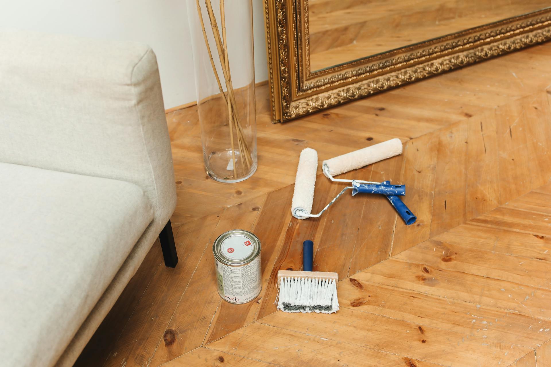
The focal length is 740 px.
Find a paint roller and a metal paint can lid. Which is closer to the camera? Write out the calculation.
Paint roller: at (343, 167), depth: about 190.1 cm
Metal paint can lid: at (236, 247), depth: about 153.0 cm
Depths: 153.0 < 190.1
Answer: metal paint can lid
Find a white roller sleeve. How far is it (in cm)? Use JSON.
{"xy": [364, 156], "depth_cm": 192.1}
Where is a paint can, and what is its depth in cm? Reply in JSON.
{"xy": [237, 265], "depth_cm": 149.8}
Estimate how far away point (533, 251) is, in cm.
168.7
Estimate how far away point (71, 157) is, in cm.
144.1
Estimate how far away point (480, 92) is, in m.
2.30
